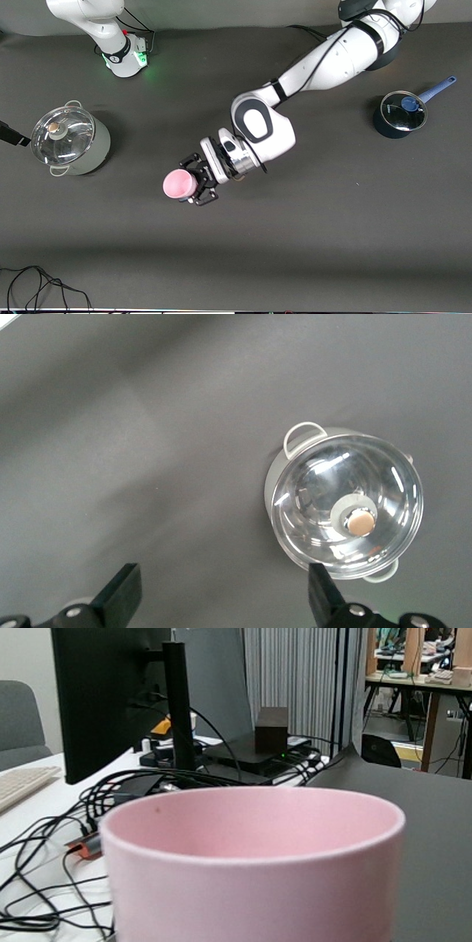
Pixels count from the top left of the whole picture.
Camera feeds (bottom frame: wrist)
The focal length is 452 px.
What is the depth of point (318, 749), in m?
1.224
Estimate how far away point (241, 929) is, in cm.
7.7
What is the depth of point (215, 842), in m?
0.138
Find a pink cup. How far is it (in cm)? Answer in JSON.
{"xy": [256, 918], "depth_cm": 7.6}
